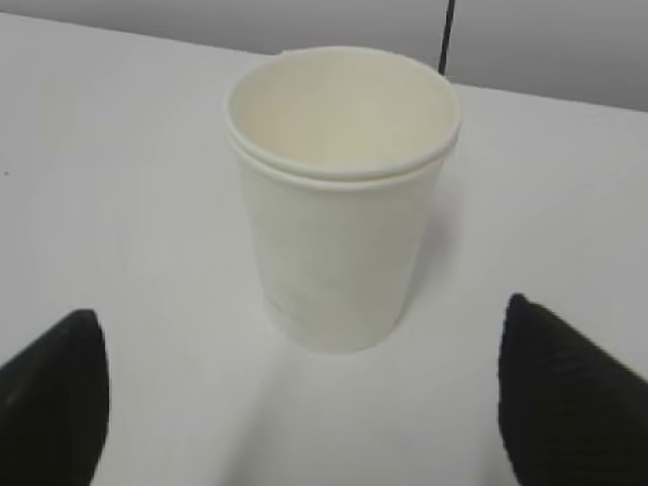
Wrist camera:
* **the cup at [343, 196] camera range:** 189 mm.
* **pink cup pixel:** No pink cup visible.
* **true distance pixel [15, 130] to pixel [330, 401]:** 234 mm.
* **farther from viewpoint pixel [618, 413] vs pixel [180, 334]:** Pixel [180, 334].
